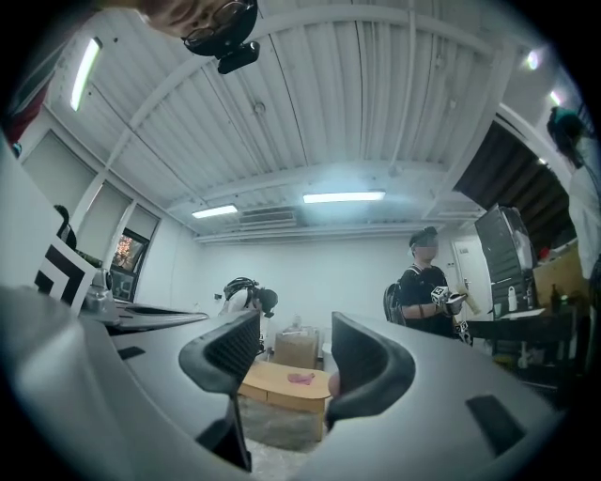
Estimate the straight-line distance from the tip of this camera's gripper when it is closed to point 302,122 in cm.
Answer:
183.1

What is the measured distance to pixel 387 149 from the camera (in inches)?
58.01

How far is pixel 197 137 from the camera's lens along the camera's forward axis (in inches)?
54.15

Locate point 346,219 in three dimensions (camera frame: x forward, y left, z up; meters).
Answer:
(2.981, -1.027, 0.487)

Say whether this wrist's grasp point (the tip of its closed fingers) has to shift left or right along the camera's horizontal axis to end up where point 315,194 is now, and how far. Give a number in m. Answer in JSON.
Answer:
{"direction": "right", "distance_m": 0.216}

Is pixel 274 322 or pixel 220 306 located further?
pixel 220 306

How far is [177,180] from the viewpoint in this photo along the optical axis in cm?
203.0

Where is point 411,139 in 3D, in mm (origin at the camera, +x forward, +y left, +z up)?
(1246, -1378, 1260)

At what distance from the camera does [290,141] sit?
152.9 centimetres

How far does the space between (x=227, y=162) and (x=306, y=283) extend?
256.2cm

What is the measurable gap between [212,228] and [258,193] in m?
2.216

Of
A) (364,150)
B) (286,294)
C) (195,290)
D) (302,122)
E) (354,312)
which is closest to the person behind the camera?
(302,122)

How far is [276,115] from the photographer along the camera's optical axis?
4.028 ft

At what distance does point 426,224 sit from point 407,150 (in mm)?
1674

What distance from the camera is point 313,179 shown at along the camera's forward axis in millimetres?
1856

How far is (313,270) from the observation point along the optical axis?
290.6 cm

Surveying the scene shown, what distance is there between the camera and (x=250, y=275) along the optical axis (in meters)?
3.159

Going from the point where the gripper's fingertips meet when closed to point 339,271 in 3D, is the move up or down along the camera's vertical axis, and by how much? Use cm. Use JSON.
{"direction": "down", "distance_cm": 54.0}

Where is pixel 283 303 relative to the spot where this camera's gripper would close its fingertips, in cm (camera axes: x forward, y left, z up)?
(264.5, 33.4, -121.9)

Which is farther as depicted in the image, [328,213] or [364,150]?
[328,213]

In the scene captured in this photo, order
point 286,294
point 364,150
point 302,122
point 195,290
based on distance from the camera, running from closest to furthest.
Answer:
point 302,122
point 364,150
point 286,294
point 195,290

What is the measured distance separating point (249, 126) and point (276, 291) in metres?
2.860

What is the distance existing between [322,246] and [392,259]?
1.517m

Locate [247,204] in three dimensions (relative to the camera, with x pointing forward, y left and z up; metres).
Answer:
(2.728, 1.062, 0.759)

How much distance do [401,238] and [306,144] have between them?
2.694 m

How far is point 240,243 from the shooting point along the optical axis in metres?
3.593

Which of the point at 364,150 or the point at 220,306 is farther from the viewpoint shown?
the point at 220,306
